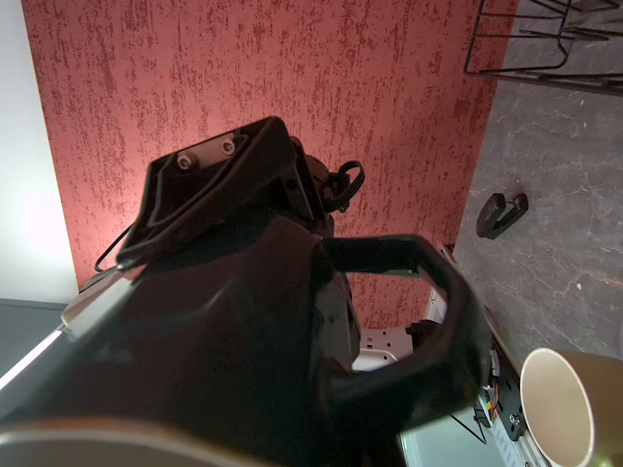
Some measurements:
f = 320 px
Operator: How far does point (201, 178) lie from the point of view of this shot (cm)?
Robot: 14.0 cm
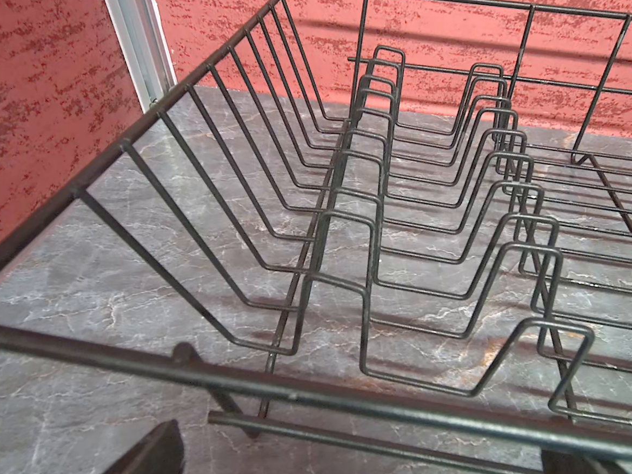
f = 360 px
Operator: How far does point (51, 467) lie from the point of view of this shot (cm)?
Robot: 18.1 cm
